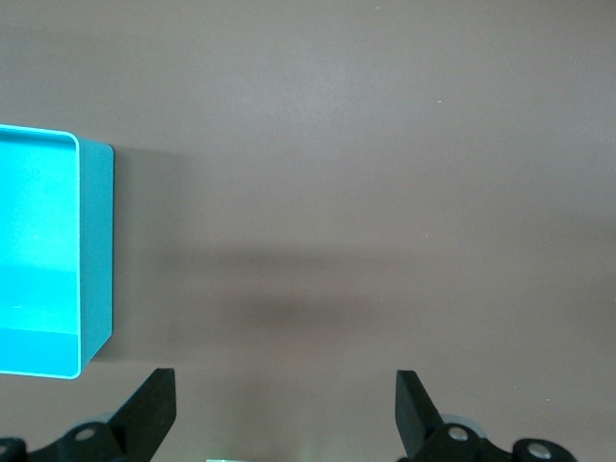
the bin at (97, 260) depth estimate (centimetres) ... 51.1
pixel (71, 295) depth estimate (centimetres) ... 57.2
pixel (298, 136) distance from viewpoint (centimetres) ... 53.1
range to pixel (128, 215) (centimetres) ... 54.9
